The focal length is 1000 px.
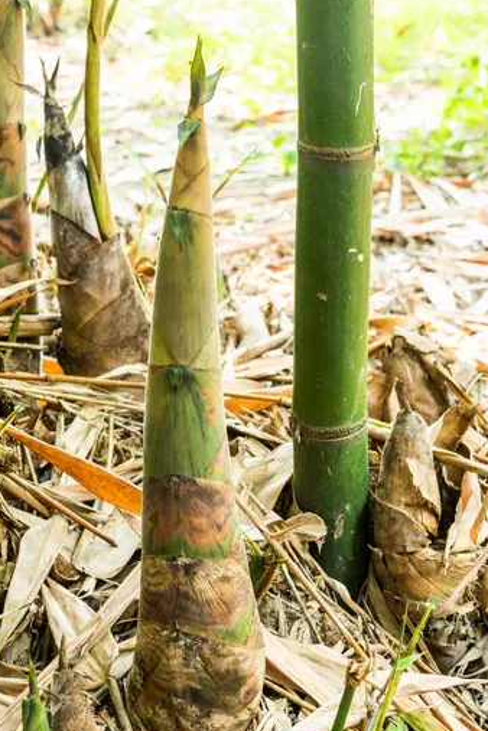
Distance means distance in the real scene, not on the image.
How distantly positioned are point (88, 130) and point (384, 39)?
3.33 meters

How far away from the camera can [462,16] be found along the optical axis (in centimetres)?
413

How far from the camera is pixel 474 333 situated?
6.06ft

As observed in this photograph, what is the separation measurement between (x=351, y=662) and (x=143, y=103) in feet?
10.6

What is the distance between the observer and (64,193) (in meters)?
1.14

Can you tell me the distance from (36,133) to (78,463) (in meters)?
2.25

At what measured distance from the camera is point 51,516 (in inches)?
41.8

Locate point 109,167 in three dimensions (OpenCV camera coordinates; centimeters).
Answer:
(-40, -58, 294)

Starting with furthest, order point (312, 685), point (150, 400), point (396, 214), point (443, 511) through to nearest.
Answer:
point (396, 214)
point (443, 511)
point (312, 685)
point (150, 400)

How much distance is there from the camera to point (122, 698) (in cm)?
89

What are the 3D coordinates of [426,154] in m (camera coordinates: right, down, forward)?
(0.53, -0.61, 2.92)

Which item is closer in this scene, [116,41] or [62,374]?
[62,374]

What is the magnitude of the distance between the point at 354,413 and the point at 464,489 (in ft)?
0.62

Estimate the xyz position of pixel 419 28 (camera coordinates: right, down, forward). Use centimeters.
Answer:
(73, -141, 419)

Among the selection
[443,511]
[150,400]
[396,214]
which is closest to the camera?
[150,400]

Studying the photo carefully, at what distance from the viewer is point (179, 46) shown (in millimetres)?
4098

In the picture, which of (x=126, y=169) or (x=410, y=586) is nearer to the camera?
(x=410, y=586)

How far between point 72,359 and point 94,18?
41 cm

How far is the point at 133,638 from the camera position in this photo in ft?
3.13

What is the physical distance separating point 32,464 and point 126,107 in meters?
2.68

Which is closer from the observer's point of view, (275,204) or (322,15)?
(322,15)

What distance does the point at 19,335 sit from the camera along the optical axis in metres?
1.23

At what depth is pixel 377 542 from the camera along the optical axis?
1.09 metres
